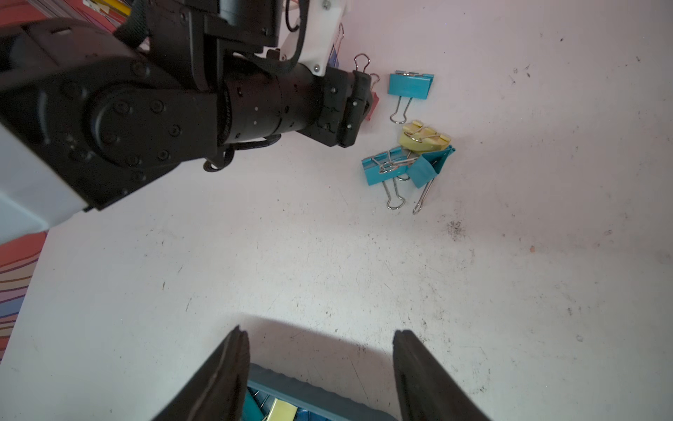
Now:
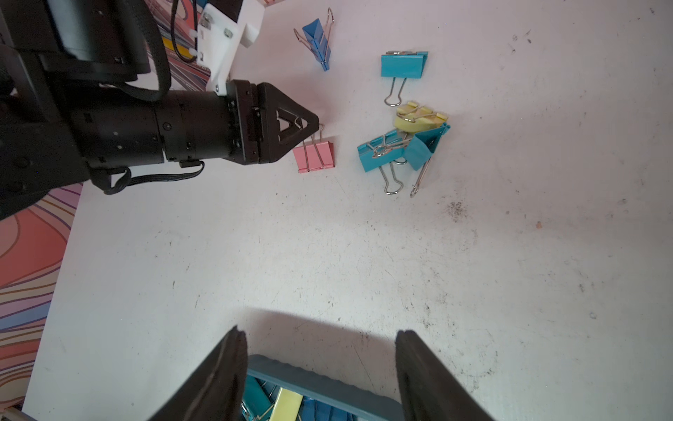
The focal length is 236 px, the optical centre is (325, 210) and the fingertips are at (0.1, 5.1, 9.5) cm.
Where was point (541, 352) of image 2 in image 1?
[531, 371]
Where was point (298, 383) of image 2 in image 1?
[292, 394]
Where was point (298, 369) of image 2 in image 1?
[292, 380]
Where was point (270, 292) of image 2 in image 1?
[266, 300]
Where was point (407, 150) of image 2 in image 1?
[411, 168]
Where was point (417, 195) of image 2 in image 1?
[419, 212]
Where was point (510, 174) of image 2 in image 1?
[507, 198]
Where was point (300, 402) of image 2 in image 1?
[294, 414]
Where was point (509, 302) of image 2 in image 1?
[502, 321]
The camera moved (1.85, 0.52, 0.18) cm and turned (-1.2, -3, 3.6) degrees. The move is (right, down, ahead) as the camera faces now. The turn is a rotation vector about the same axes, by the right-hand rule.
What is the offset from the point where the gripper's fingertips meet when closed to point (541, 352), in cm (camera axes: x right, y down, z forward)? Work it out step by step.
In image 1: (531, 371)
Lens distortion: small
With the camera's turn undone = (531, 371) rotated by (1.2, 3, -3.6) degrees = (561, 358)
Disparity in x = 561 - 541 = 20 px
Pixels from centre = 561 - 325 = 236 px
Depth = (focal length * move right - pixels from centre * move ahead) / disparity = (236 * 1.85 - 236 * 0.18) / 20 = (436.6 - 42.48) / 20 = 394.12 / 20 = 19.7 cm
Right of the camera ~ 18.1 cm
Down from the camera ~ 11.1 cm
From the fingertips = (right, down, depth) - fingertips = (18.1, 11.1, 19.7) - (0.1, 5.1, 9.5) = (18.0, 6.0, 10.2) cm
Would the fingertips close on that exact spot? no
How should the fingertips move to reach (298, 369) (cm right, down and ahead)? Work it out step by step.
In image 1: (292, 380)
Lens distortion: small
With the camera's turn undone = (292, 380) rotated by (1.2, 3, -3.6) degrees = (315, 373)
Disparity in x = 315 - 298 = 17 px
Pixels from centre = 315 - 325 = -10 px
Depth = (focal length * move right - pixels from centre * move ahead) / disparity = (236 * 1.85 - (-10) * 0.18) / 17 = (436.6 - (-1.8)) / 17 = 438.4 / 17 = 25.8 cm
Right of the camera ~ -3.0 cm
Down from the camera ~ 16.3 cm
From the fingertips = (right, down, depth) - fingertips = (-3.0, 16.3, 25.8) - (0.1, 5.1, 9.5) = (-3.1, 11.2, 16.3) cm
Would the fingertips close on that exact spot? no
